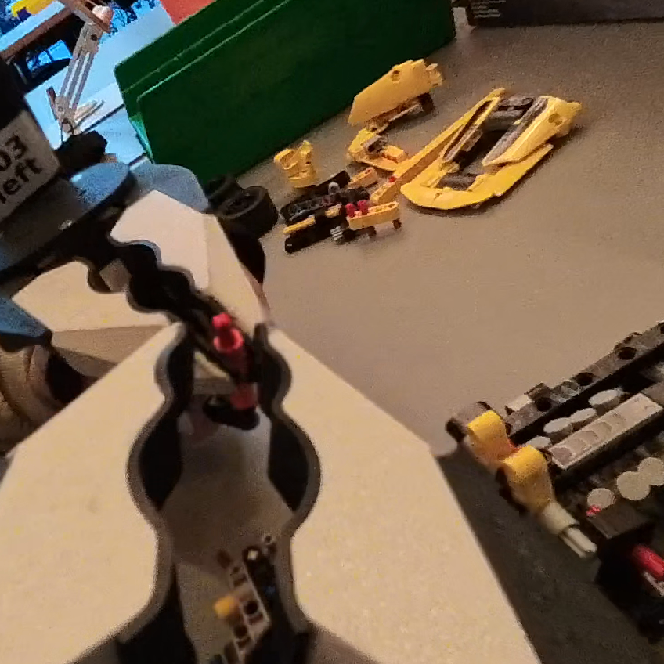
**Question:** Along the viewing direction, how far away is the green bin seen at column 294, row 55, in inches? Roughly is fine.
**Answer:** Around 21 inches

**Question:** what is distance of the spot at pixel column 608, row 128 to the camera
Report lengths in inches. Roughly is fine.
**Answer:** Around 16 inches

**Question:** Could you work out the distance between the spot at pixel column 608, row 128 and the green bin seen at column 294, row 55, in inches? Roughly is fine.
**Answer:** Around 10 inches

**Question:** Which one is less deep in the scene, the spot at pixel column 594, row 513 or the spot at pixel column 458, row 366?
**Answer:** The spot at pixel column 594, row 513

**Question:** How far does the camera sit from the spot at pixel column 160, row 153, in inches? Roughly is fine.
**Answer:** Around 21 inches

**Question:** how far between the spot at pixel column 594, row 513 and the spot at pixel column 160, row 153
Report lengths in inches. Roughly is fine.
**Answer:** Around 18 inches

